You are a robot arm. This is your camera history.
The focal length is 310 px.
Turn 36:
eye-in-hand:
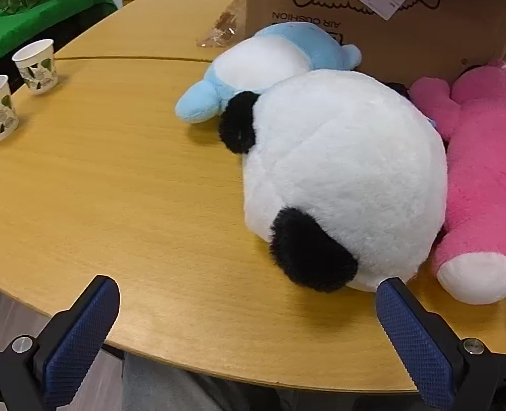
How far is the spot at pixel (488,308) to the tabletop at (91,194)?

~14.9in

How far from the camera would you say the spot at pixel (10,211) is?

~9.5in

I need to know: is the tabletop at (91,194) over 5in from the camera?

yes

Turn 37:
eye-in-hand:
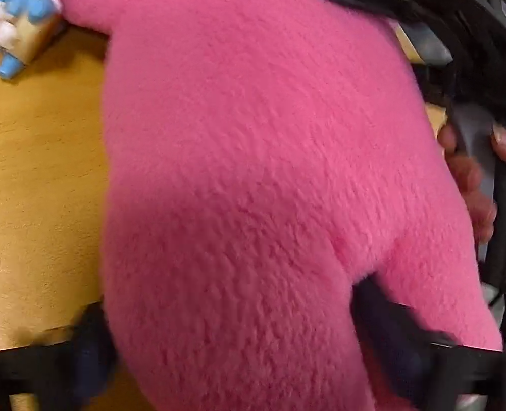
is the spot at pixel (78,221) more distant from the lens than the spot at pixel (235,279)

yes

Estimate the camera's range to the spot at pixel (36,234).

~3.5in

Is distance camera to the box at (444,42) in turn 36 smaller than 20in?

yes

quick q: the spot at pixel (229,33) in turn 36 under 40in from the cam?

yes

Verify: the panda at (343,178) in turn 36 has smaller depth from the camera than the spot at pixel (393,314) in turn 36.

no

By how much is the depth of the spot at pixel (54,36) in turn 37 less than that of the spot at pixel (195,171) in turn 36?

7.1in

